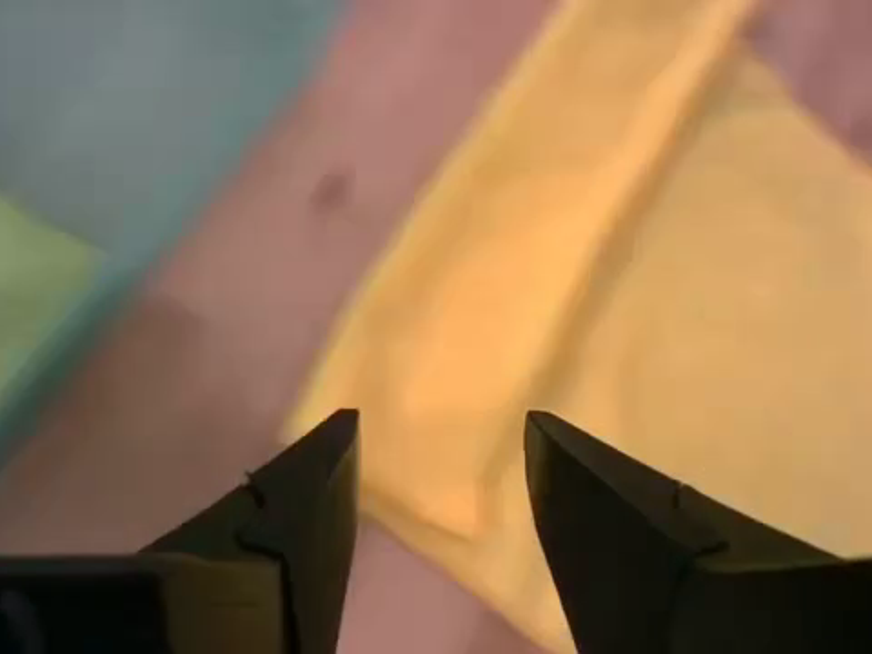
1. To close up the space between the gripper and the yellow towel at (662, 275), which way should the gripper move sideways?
right
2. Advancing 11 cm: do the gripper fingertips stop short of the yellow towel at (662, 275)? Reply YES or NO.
YES
